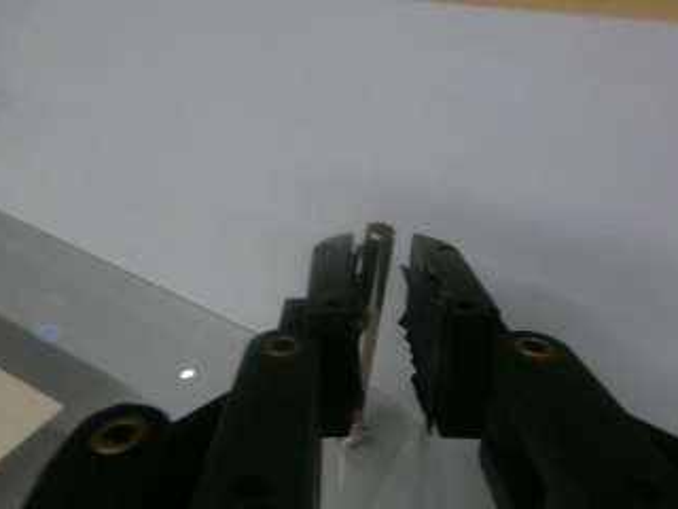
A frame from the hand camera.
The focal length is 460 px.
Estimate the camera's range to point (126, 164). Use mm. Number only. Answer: 221
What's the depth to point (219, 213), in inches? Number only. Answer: 7.6
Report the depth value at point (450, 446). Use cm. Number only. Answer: 12.9
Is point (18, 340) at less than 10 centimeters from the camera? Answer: Nope.
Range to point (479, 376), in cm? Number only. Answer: 7.5
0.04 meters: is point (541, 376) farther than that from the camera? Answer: Yep.
